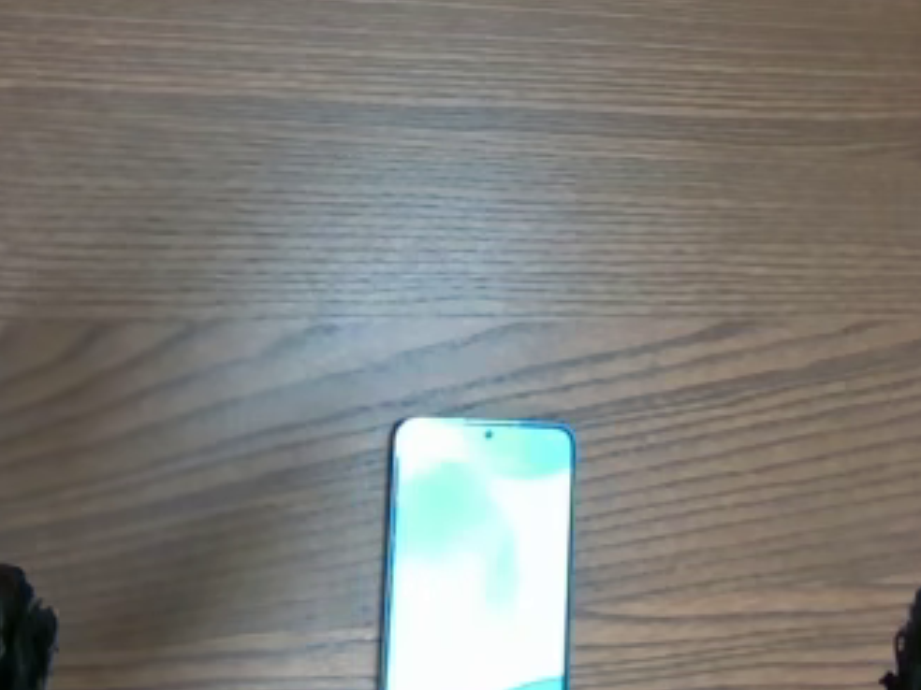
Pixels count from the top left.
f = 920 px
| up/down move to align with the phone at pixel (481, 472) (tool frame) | 0.152 metres down |
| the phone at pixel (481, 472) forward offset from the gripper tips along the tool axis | 0.227 metres |
